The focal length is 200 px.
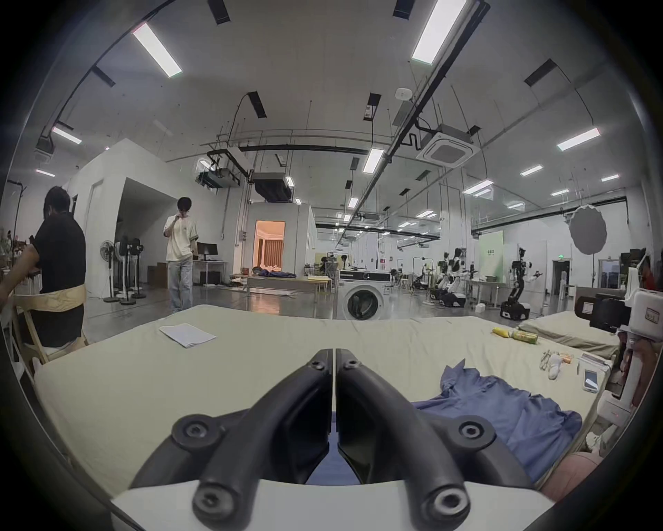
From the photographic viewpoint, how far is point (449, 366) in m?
0.547

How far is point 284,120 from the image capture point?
16.166 ft

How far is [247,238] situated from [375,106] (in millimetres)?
6099

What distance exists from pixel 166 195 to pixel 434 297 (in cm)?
842.5

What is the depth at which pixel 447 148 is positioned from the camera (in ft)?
9.631

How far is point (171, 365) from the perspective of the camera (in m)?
0.383

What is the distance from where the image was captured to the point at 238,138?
18.178ft

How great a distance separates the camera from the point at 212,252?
5.269 m

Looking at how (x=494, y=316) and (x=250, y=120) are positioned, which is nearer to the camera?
(x=494, y=316)

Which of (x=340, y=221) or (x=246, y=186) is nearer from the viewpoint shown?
(x=246, y=186)

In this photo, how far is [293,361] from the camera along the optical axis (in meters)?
0.586

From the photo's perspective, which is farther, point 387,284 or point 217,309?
point 387,284

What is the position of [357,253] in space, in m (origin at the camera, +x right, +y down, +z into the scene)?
(1.108, -0.535, 8.428)

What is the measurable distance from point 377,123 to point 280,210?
453.9 cm

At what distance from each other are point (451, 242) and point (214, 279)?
8284 millimetres

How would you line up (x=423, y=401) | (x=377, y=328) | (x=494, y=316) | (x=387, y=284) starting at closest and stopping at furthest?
(x=423, y=401), (x=377, y=328), (x=387, y=284), (x=494, y=316)

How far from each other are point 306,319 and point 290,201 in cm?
668.6

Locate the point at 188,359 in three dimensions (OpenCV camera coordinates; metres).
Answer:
(-0.438, 0.284, 0.448)

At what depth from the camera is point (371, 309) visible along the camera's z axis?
233.5cm

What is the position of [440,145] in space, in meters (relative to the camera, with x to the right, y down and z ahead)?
(2.074, -2.314, 2.925)

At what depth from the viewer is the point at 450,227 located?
6500 mm

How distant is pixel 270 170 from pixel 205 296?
6.709 m

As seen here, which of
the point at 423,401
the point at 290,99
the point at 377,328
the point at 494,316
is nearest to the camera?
the point at 423,401
